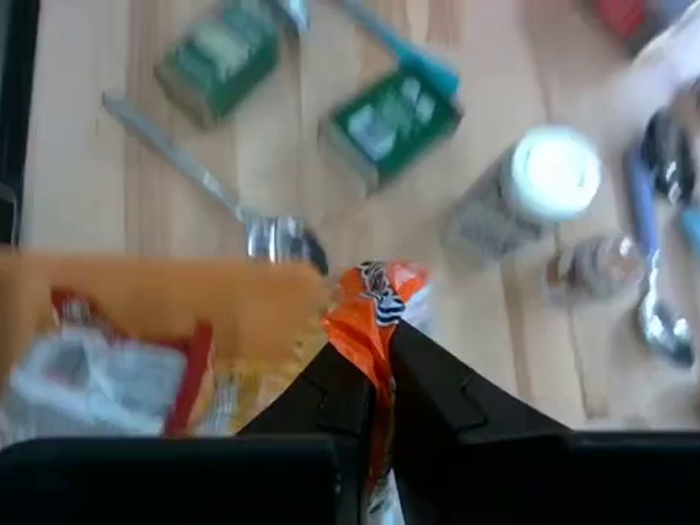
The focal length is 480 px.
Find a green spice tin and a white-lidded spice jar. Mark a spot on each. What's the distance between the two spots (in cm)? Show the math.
Green spice tin: at (384, 129), depth ≈ 31.3 cm
White-lidded spice jar: at (535, 188), depth ≈ 22.8 cm
Gap across the image ≈ 8.3 cm
Depth gap = 31.3 - 22.8 = 8.5 cm
Distance = √(gap across the image² + depth gap²) = √(8.3² + 8.5²) = 11.9 cm
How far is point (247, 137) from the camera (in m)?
0.334
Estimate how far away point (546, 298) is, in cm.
32.6
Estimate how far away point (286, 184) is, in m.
0.328
